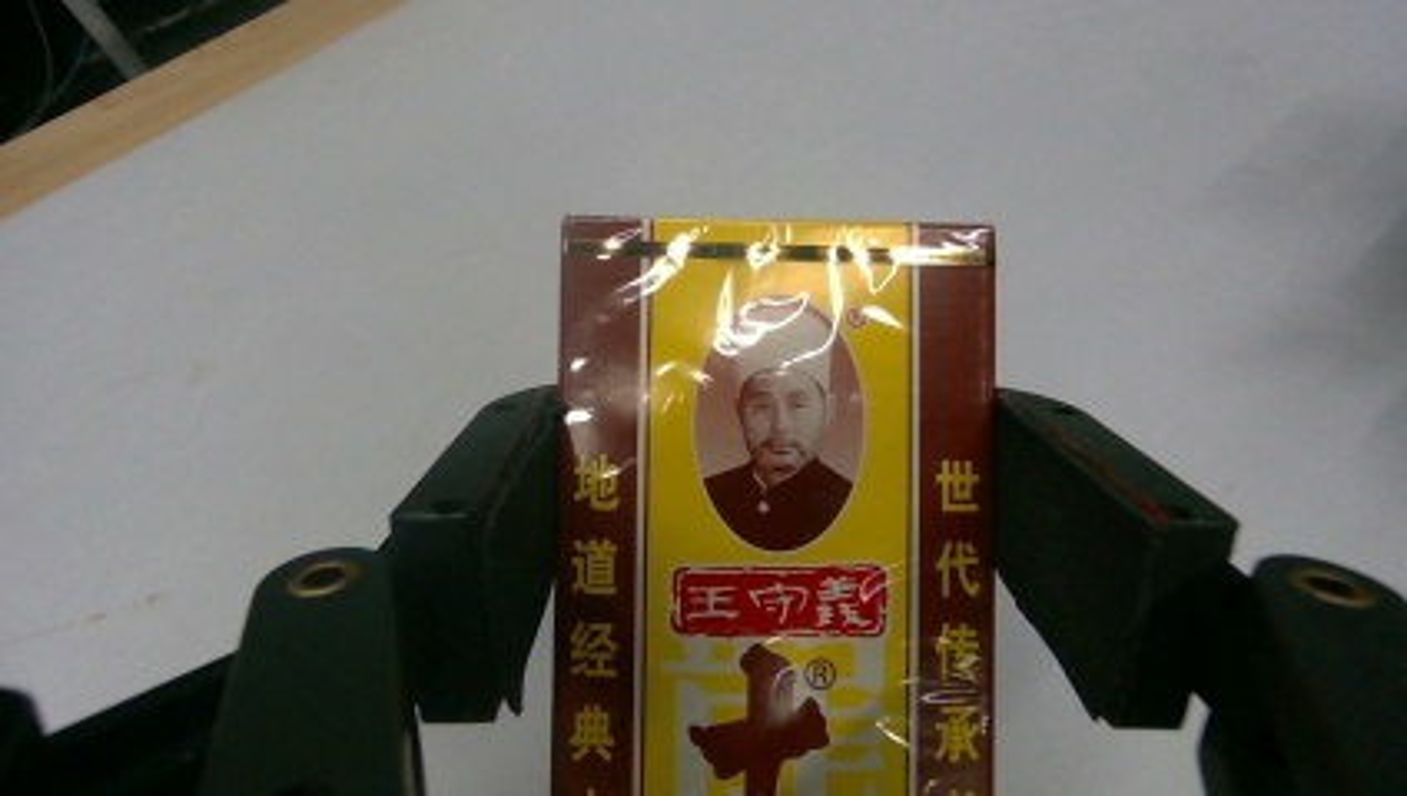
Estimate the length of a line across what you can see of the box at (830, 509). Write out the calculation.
Actual size ≈ 5.3 cm
Endpoints: (563, 505), (991, 512)
Size in pixels = sqrt((991 - 563)^2 + (512 - 505)^2) = 428 px
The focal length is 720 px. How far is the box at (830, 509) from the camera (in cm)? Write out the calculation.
Depth = focal length * actual size / size in pixels = 720 * 5.3 / 428 = 8.9 cm
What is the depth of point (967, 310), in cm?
9.1
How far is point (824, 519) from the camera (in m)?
0.088
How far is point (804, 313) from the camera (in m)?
0.090
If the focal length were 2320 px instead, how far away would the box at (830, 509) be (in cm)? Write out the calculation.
Depth = focal length * actual size / size in pixels = 2320 * 5.3 / 428 = 28.7 cm
